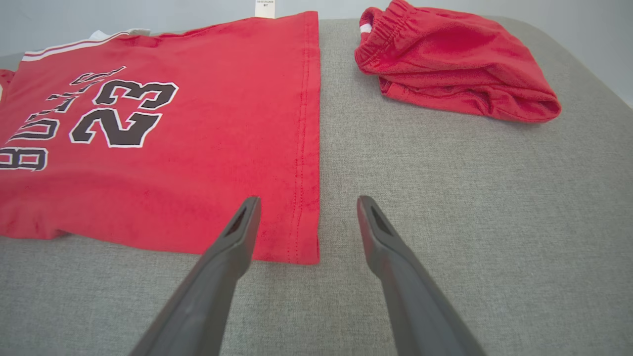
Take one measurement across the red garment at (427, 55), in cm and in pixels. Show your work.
Actual size ≈ 15.1 cm
Edges: (361, 42), (545, 80)
Size in the image = √((545 - 361)² + (80 - 42)²) = 188 px
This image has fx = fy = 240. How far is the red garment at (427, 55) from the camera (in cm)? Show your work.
Depth = focal length × actual size / size in the image = 240 × 15.1 / 188 = 19.3 cm
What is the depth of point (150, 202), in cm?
17.0
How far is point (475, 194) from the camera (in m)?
0.17
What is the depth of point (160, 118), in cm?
21.4
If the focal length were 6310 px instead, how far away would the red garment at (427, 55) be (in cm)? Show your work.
Depth = focal length × actual size / size in the image = 6310 × 15.1 / 188 = 506.8 cm
